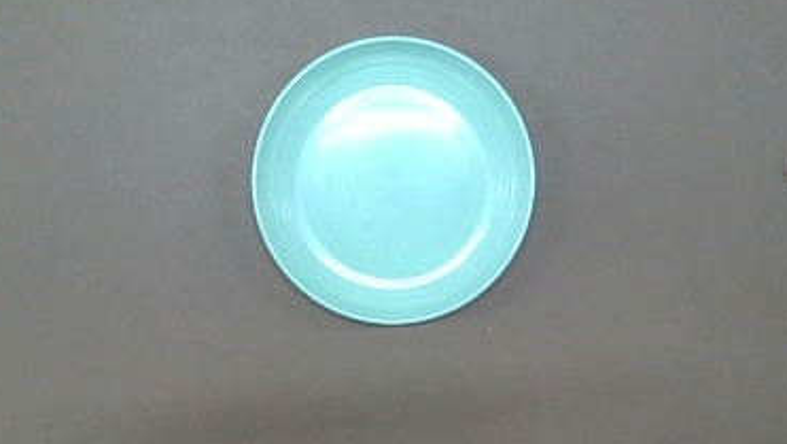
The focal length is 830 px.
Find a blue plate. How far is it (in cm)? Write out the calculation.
Position in the image: (393, 151)
Endpoints: (393, 37), (393, 323)
Span in the image = 323 - 37 = 286 px
Physical span: about 19.8 cm
Distance = focal length * physical span / span in the image = 830 * 19.8 / 286 = 57.5 cm
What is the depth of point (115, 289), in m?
0.61
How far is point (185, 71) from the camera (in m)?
0.58
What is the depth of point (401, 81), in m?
0.58
